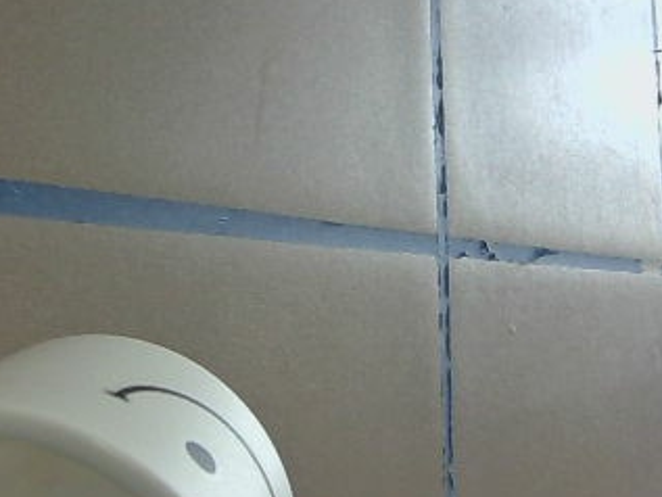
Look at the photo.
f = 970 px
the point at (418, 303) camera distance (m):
0.453
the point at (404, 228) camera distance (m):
0.445
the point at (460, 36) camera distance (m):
0.505
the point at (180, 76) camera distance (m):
0.319
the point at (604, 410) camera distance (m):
0.658
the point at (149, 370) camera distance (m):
0.179
